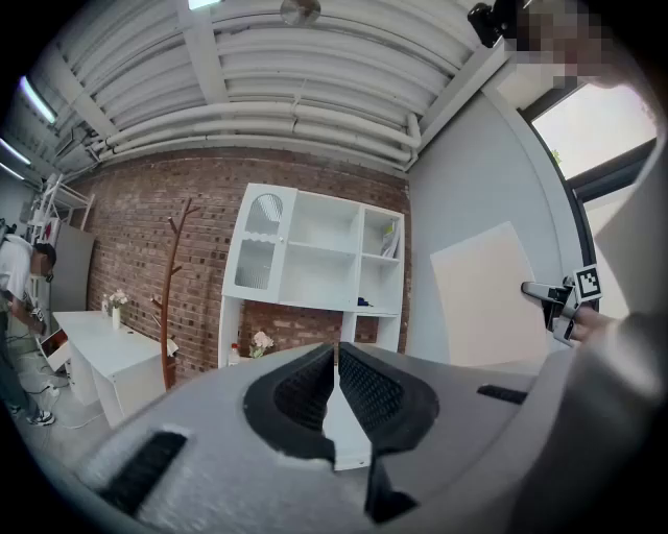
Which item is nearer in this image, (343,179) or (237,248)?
(237,248)

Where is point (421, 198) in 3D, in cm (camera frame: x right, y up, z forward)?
(78.4, 60.8, 124.4)

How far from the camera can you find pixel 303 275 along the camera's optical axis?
102.1 centimetres

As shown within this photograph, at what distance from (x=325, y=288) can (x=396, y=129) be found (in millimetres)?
1614

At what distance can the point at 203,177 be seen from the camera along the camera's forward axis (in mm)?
1036

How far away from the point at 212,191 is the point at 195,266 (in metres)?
0.633

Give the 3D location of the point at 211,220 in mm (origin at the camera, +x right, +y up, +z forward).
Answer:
(-953, 356, 1019)

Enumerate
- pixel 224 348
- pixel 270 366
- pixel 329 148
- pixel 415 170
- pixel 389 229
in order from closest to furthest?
1. pixel 270 366
2. pixel 224 348
3. pixel 389 229
4. pixel 329 148
5. pixel 415 170

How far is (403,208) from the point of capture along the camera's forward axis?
1.371m

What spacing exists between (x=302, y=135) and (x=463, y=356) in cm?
160.0

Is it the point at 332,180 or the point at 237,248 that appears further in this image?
the point at 332,180

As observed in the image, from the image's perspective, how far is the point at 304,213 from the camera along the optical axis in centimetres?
108.2

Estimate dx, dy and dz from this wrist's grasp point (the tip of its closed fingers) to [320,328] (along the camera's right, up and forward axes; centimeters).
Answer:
(-9.9, -39.0, 96.6)

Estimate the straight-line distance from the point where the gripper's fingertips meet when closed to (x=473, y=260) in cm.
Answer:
38.8

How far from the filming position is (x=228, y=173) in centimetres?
108.9

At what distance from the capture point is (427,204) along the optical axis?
1.165m

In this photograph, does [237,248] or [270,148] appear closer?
[237,248]

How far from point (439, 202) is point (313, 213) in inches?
38.11

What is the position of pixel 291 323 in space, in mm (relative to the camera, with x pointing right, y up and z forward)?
(-293, -404, 1041)

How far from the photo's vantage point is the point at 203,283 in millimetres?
954

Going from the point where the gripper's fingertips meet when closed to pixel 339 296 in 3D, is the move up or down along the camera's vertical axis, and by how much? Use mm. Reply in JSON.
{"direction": "down", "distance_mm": 155}

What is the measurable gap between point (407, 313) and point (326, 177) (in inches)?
53.33

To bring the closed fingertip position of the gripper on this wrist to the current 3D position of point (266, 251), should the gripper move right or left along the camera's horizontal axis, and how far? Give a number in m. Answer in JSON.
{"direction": "left", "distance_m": 0.351}

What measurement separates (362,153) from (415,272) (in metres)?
1.119

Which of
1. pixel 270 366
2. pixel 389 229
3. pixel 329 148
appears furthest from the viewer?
pixel 329 148

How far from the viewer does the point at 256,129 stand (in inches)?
37.50

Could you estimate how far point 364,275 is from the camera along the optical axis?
3.632 ft
